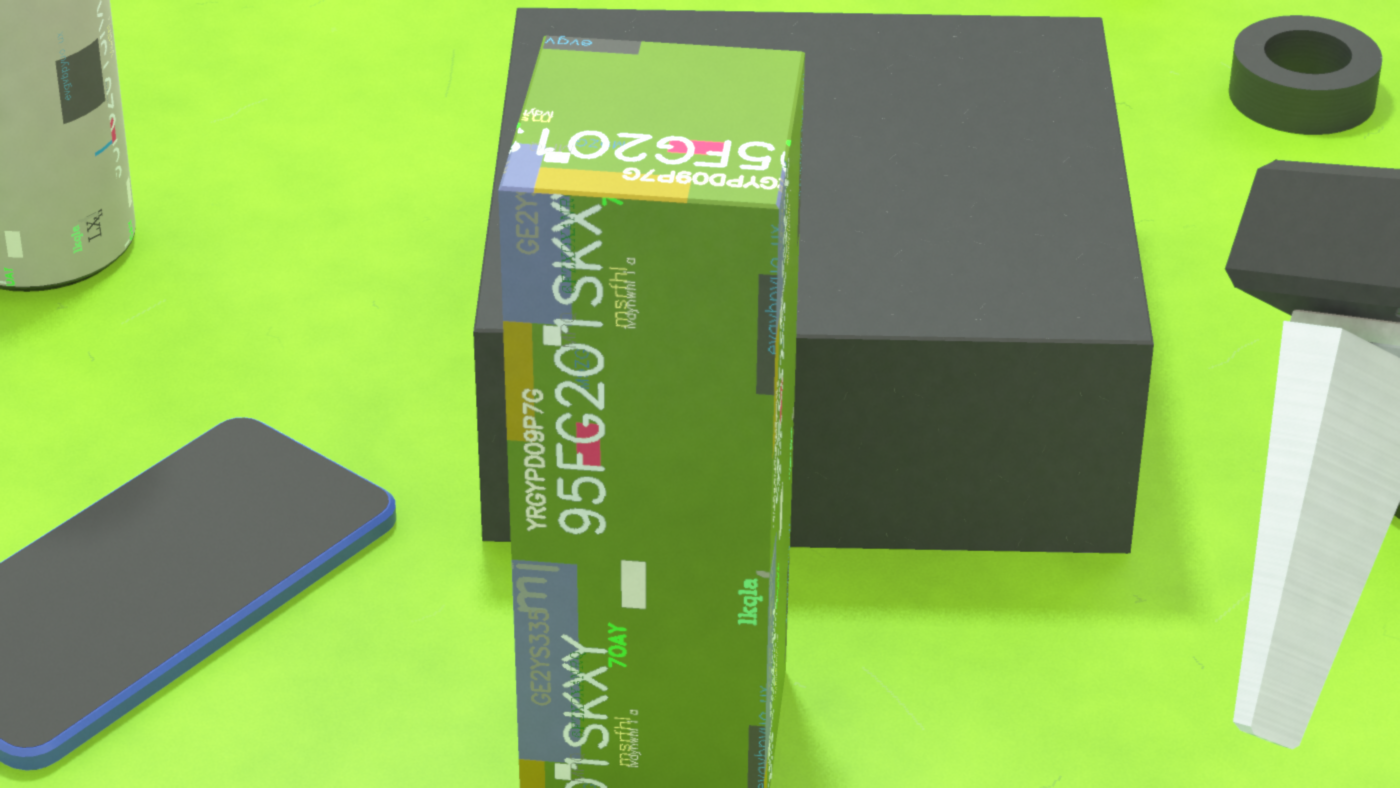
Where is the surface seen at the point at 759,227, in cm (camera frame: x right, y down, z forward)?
(1.4, -3.9, 75.5)

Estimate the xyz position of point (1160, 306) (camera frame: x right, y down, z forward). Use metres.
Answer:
(0.154, -0.029, 1.080)

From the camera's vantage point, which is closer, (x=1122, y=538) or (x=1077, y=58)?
(x=1122, y=538)

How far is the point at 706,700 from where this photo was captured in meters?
0.844

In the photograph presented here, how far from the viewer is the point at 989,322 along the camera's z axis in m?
0.934

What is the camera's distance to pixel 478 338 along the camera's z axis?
93.1cm

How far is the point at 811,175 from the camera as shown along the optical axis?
99.7 cm

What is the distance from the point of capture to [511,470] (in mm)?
806

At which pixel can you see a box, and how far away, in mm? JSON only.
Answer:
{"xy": [651, 409], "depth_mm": 790}

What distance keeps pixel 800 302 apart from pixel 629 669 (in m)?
0.149

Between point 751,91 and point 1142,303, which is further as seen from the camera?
point 1142,303

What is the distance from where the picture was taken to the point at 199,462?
39.14 inches

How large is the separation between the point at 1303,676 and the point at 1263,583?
23 millimetres

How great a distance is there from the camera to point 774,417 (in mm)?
790

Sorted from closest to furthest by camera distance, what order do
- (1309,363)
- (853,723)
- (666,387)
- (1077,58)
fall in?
(1309,363) < (666,387) < (853,723) < (1077,58)

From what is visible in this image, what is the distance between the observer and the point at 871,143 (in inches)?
39.86

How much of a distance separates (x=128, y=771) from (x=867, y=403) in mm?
236

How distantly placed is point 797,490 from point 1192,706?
0.438 feet
